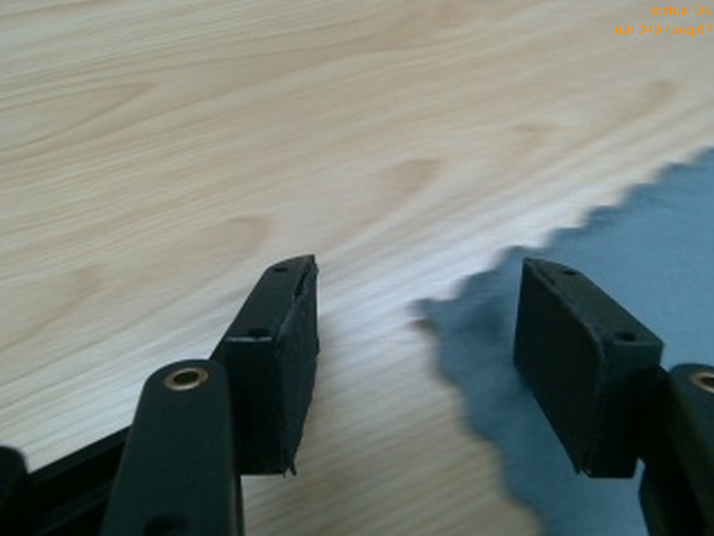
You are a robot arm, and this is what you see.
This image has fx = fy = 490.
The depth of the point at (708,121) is 14 cm.
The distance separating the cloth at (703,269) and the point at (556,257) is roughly 4 cm.
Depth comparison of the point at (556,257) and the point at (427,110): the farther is the point at (427,110).
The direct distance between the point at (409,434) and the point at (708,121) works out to 13 cm.
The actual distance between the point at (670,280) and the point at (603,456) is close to 7 cm.
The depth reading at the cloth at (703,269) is 12 cm.
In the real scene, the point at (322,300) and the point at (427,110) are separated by 7 cm, point to point.
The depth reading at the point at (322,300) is 12 cm.
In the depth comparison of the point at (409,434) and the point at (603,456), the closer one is the point at (603,456).
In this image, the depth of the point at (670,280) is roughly 12 cm.
